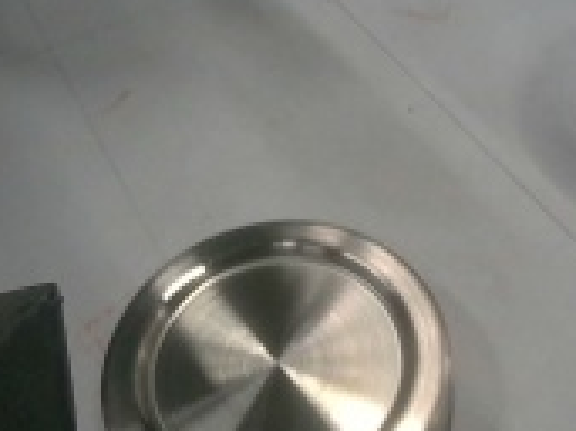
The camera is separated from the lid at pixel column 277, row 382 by 14.7 cm.
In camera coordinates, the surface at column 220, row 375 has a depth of 15.0 cm.
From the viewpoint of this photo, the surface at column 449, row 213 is 19.1 cm away.
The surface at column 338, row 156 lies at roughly 21.0 cm from the camera.
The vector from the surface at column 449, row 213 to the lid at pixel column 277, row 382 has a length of 7.1 cm.
